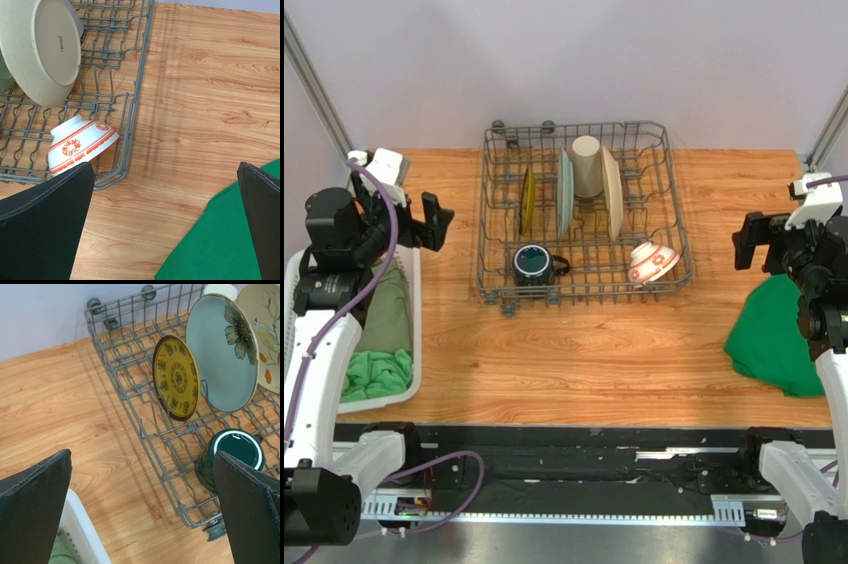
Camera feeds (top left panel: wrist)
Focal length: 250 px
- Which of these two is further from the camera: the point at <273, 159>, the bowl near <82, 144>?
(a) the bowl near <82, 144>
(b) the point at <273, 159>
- b
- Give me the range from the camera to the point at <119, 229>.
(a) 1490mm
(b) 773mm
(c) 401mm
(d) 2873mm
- c
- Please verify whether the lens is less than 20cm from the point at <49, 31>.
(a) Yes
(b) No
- b
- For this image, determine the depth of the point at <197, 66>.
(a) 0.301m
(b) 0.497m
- b
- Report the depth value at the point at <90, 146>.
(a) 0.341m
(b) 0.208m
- a
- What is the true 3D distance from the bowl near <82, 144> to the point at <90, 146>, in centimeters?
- 1.1cm
